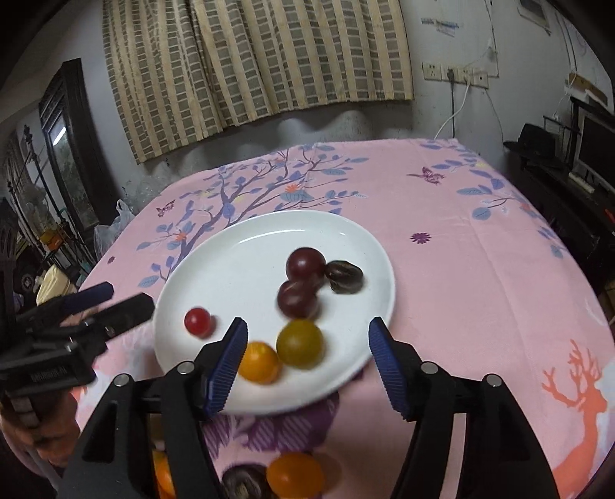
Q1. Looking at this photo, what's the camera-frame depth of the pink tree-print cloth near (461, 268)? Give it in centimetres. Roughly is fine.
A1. Roughly 22 centimetres.

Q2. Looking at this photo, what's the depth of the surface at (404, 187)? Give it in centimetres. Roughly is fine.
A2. Roughly 37 centimetres.

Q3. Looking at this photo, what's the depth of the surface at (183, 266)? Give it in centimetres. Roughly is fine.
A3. Roughly 28 centimetres.

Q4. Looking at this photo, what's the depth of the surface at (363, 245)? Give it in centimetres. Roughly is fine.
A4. Roughly 25 centimetres.

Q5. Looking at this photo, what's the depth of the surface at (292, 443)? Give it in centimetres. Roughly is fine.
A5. Roughly 14 centimetres.

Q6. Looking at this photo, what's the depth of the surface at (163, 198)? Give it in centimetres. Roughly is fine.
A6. Roughly 58 centimetres.

